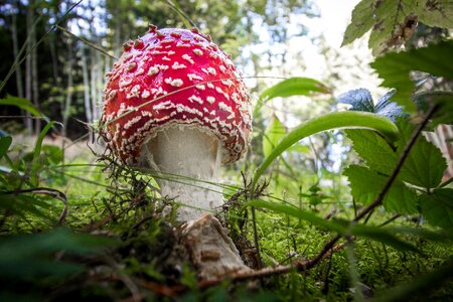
Determine the physical width of the dry stick at x=331, y=244. (Unit: centimetres) Answer: 0.5 centimetres
Determine the physical width of the red mushroom. (Unit: centimetres) Answer: 9.5 centimetres
How long does the dry stick at x=331, y=244 measure from end to end in centimetres? Answer: 14.2 centimetres
From this vantage point, how far off is the green leaf at x=328, y=125 in centimetres? Answer: 20.6 centimetres
